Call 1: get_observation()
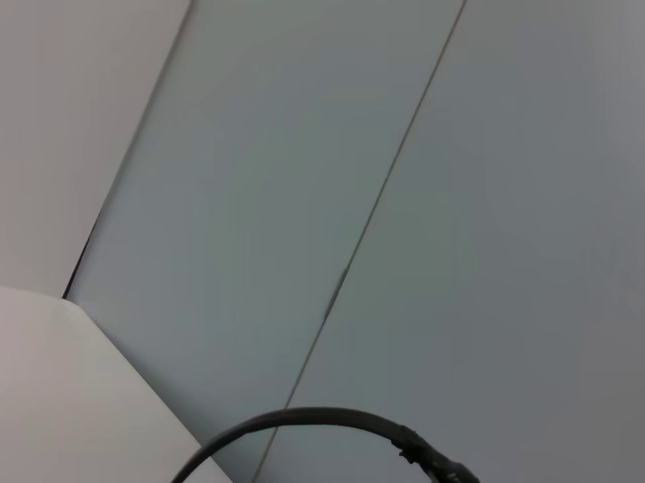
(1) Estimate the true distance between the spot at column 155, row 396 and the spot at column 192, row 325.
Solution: 7.8 cm
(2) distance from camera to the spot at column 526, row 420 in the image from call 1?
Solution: 39.2 cm
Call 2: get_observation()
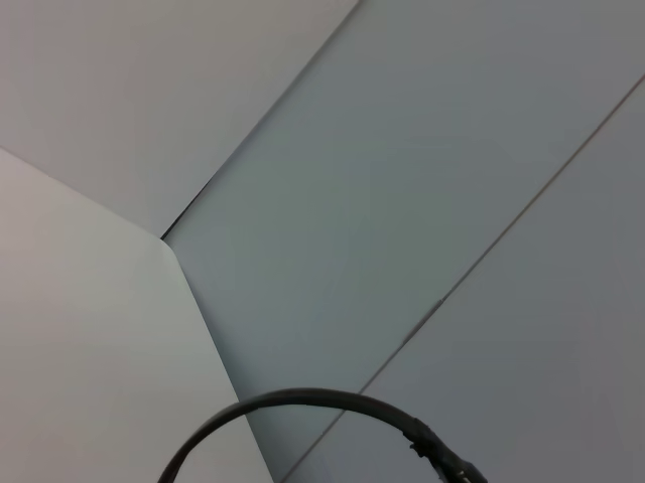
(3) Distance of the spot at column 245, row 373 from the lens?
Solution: 61.4 cm
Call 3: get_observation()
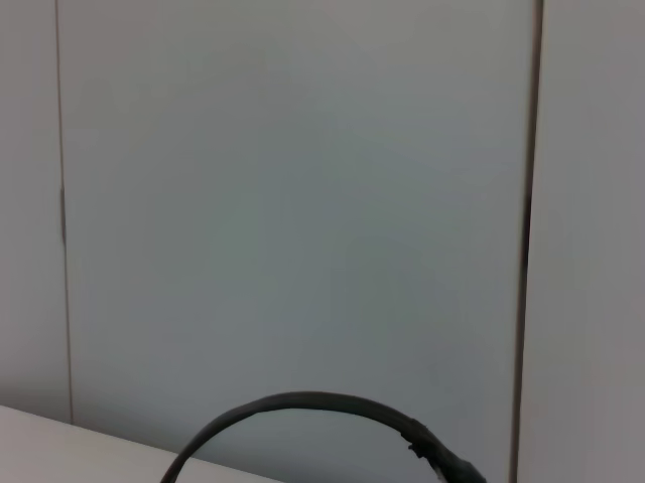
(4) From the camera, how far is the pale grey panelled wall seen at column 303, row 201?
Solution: 43.5 cm
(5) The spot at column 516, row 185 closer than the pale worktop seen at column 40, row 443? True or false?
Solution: True
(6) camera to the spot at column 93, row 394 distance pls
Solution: 55.4 cm
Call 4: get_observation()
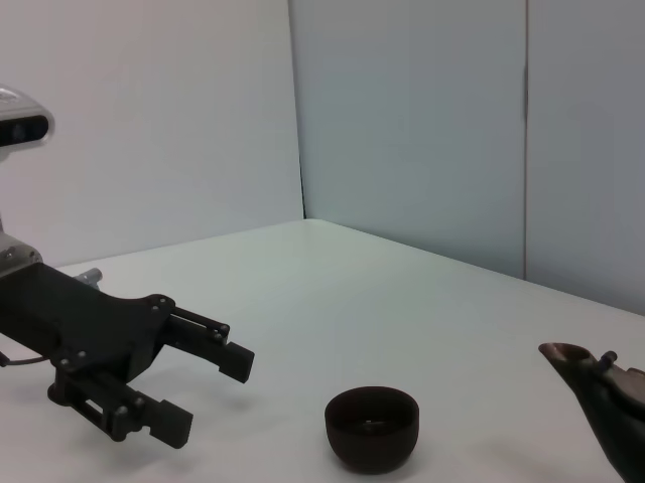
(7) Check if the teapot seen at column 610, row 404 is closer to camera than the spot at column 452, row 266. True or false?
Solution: True
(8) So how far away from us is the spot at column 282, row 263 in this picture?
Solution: 71.1 cm
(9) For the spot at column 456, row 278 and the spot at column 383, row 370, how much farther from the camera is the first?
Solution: 18.2 cm
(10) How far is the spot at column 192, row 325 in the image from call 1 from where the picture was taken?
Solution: 62.9 cm
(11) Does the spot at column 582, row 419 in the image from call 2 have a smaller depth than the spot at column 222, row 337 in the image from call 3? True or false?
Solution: True
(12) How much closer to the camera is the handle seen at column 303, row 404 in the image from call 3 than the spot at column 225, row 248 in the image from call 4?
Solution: 34.0 cm
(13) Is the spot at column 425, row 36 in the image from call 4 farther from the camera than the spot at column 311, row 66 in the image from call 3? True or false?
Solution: True
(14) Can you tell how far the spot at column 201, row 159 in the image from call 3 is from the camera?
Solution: 47.4 cm
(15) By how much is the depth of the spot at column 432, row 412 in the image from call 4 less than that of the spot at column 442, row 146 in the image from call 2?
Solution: 18.7 cm
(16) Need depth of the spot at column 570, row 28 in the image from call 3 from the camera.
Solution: 34.3 cm
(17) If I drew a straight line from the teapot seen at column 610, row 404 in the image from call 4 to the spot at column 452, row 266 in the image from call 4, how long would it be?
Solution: 42.2 cm
